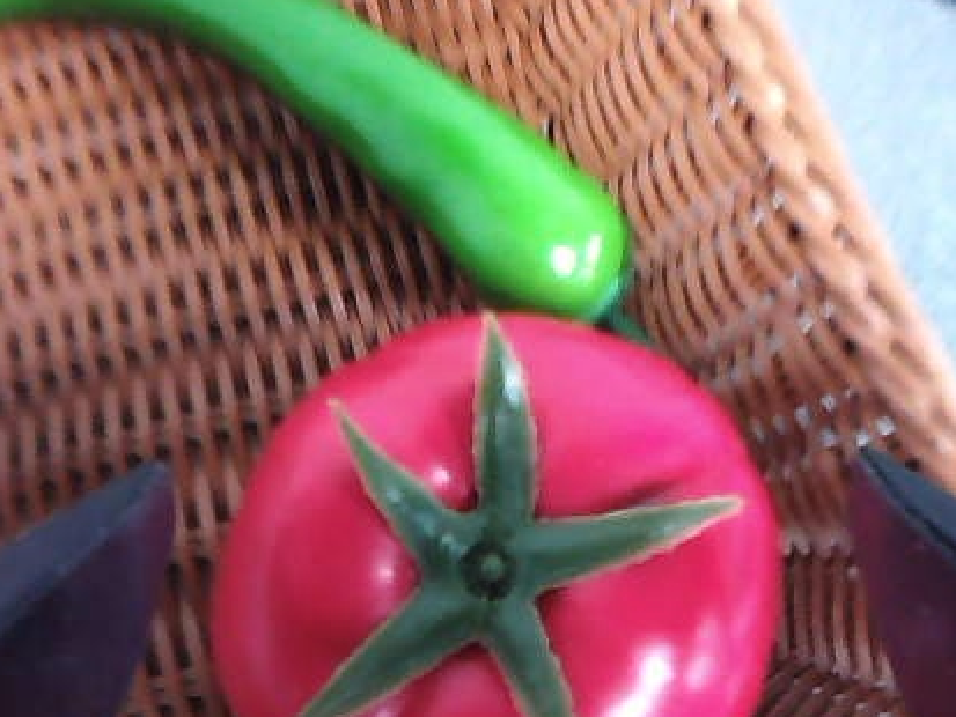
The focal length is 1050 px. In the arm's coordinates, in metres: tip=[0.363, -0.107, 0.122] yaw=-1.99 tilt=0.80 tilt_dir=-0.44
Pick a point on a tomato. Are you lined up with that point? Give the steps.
Tomato: pixel (660, 637)
Where the gripper would land, going straight down: (521, 507)
Offset right in the image ≈ 0.018 m
Offset up in the image ≈ -0.015 m
Image right, in the arm's axes = (cos(yaw), sin(yaw)) = (cos(-1.99), sin(-1.99)) = (-0.407, -0.913)
Image up, in the arm's axes = (-sin(yaw), cos(yaw)) = (0.913, -0.407)
Move = offset right × image right + offset up × image up = 0.018 × (-0.407, -0.913) + (-0.015) × (0.913, -0.407) = (-0.021, -0.010) m
New position = tip + move = (0.363, -0.107) + (-0.021, -0.010) = (0.342, -0.117) m
Length of the move = √((-0.021)² + (-0.010)²) = 0.023 m
Lined up (within 0.02 m)? 0.023 ≥ 0.02, so no
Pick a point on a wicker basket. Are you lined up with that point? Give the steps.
Wicker basket: pixel (63, 260)
Where the gripper would land, going straight down: (521, 507)
Offset right in the image ≈ -0.091 m
Offset up in the image ≈ 0.062 m
Image right, in the arm's axes = (cos(yaw), sin(yaw)) = (cos(-1.99), sin(-1.99)) = (-0.407, -0.913)
Image up, in the arm's axes = (-sin(yaw), cos(yaw)) = (0.913, -0.407)
Move = offset right × image right + offset up × image up = -0.091 × (-0.407, -0.913) + 0.062 × (0.913, -0.407) = (0.094, 0.058) m
New position = tip + move = (0.363, -0.107) + (0.094, 0.058) = (0.457, -0.049) m
Length of the move = √(0.094² + 0.058²) = 0.110 m
Lined up (within 0.02 m)? 0.110 ≥ 0.02, so no
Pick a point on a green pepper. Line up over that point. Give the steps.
Green pepper: pixel (535, 232)
Where the gripper would land, going straight down: (521, 507)
Offset right in the image ≈ 0.004 m
Offset up in the image ≈ 0.055 m
Image right, in the arm's axes = (cos(yaw), sin(yaw)) = (cos(-1.99), sin(-1.99)) = (-0.407, -0.913)
Image up, in the arm's axes = (-sin(yaw), cos(yaw)) = (0.913, -0.407)
Move = offset right × image right + offset up × image up = 0.004 × (-0.407, -0.913) + 0.055 × (0.913, -0.407) = (0.049, -0.026) m
New position = tip + move = (0.363, -0.107) + (0.049, -0.026) = (0.412, -0.133) m
Length of the move = √(0.049² + (-0.026)²) = 0.055 m
Already lined up (within 0.02 m)? 0.055 ≥ 0.02, so no
